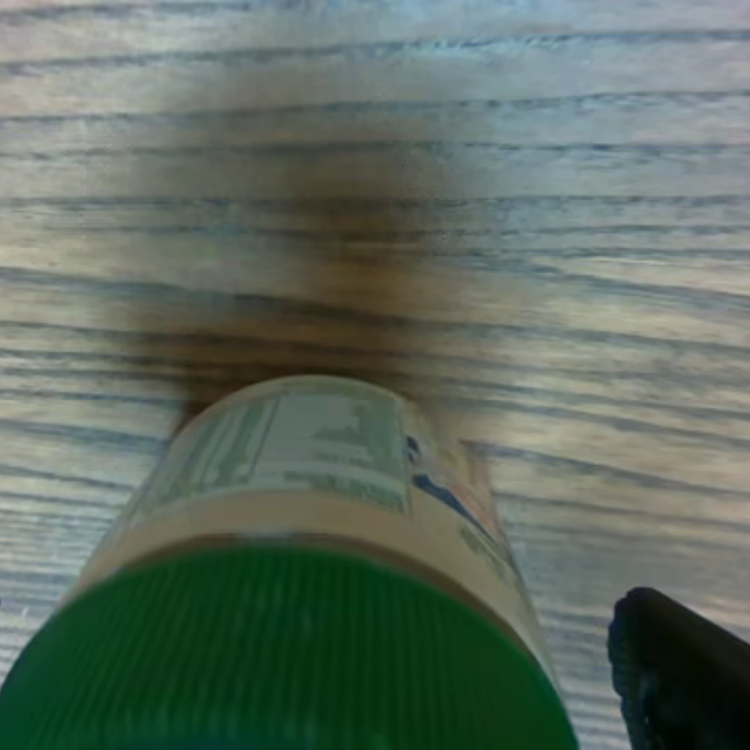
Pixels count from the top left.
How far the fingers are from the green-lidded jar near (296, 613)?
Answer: 1.5 inches
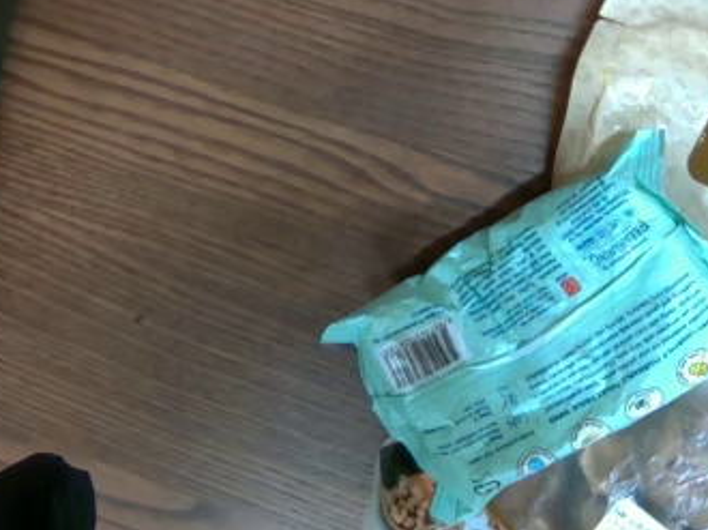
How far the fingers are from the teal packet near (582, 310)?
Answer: 5.1 inches
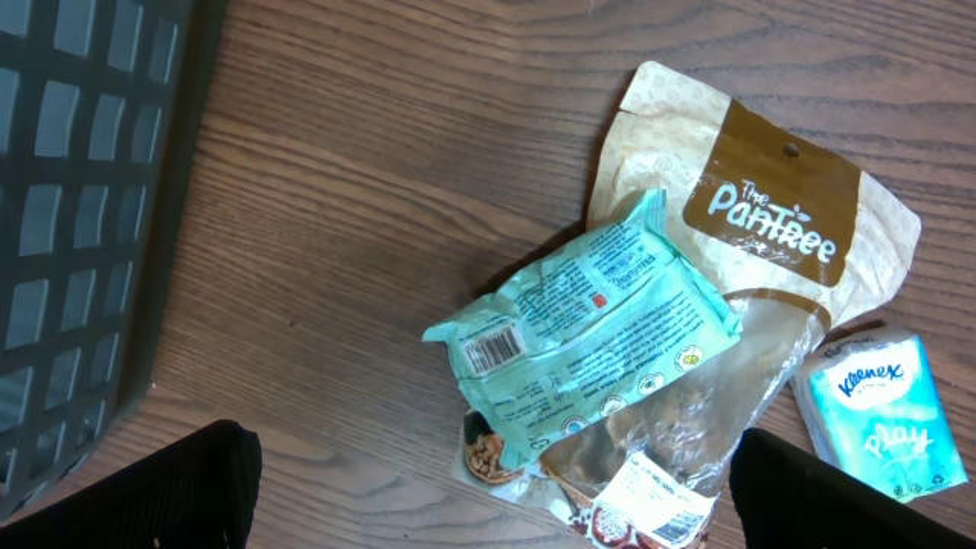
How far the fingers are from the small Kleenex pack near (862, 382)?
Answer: 8.3 inches
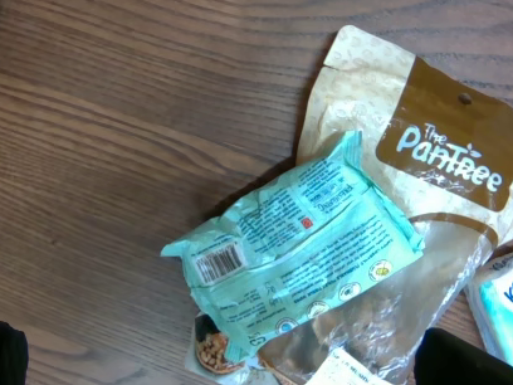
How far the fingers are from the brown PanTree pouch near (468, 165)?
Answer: 7.0 inches
